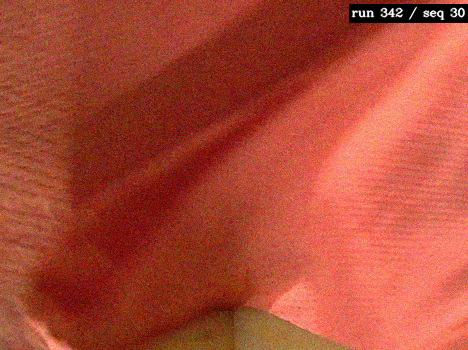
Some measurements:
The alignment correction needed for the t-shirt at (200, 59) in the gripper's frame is 0.6 cm left and 5.4 cm up.
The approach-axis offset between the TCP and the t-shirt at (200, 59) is 0.8 cm.
